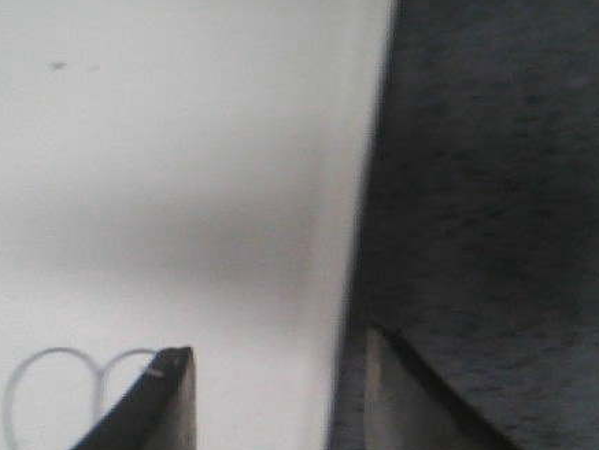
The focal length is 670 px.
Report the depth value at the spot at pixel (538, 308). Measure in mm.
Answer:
194 mm.
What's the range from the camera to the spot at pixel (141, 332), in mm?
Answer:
It's roughly 183 mm from the lens.
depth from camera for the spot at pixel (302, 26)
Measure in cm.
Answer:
Maybe 17 cm.
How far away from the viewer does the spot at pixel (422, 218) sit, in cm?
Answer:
Approximately 19 cm.
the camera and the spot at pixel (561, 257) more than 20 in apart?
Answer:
no
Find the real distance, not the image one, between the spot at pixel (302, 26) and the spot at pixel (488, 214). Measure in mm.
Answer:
About 72 mm apart.
